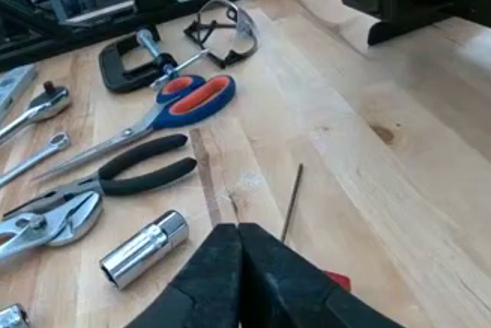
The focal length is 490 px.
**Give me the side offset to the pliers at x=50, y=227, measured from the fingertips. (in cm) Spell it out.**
Eleven centimetres left

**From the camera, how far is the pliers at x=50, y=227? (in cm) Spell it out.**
Thirty-four centimetres

